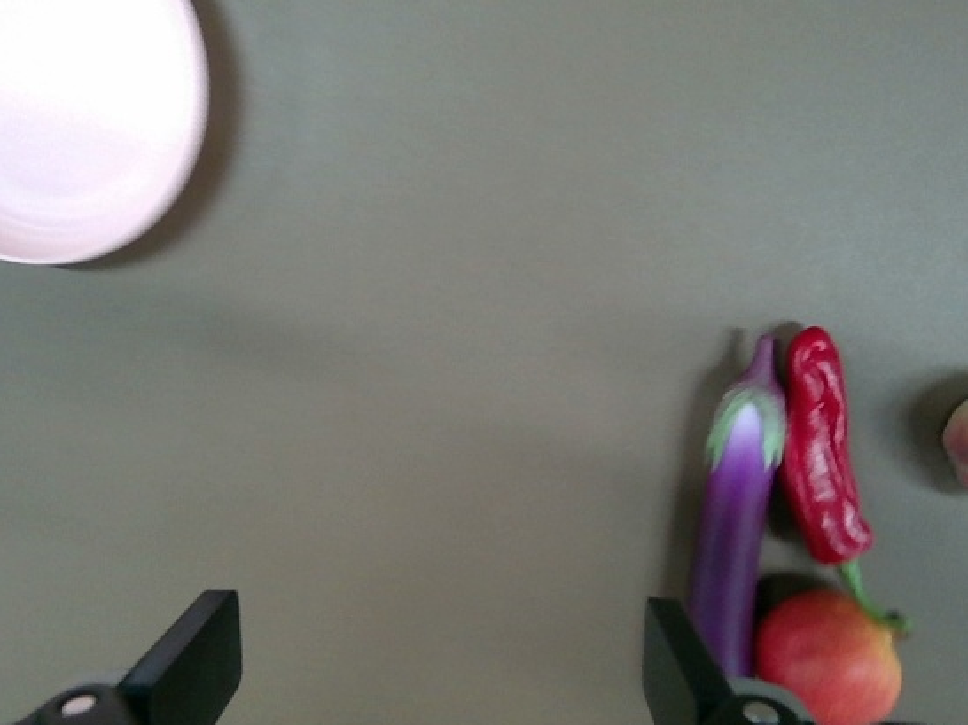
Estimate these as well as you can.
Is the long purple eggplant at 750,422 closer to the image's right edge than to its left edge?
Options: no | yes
yes
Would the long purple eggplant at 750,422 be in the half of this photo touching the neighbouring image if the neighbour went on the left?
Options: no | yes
no
